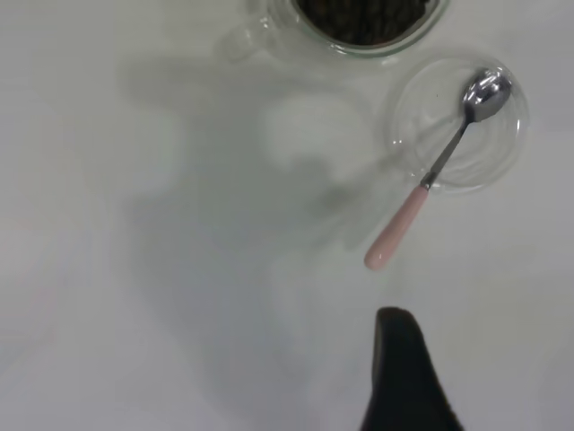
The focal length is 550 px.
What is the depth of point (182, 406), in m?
0.38
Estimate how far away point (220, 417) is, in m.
0.39
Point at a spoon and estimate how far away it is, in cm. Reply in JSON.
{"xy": [487, 93], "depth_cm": 35.2}
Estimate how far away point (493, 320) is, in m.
0.39
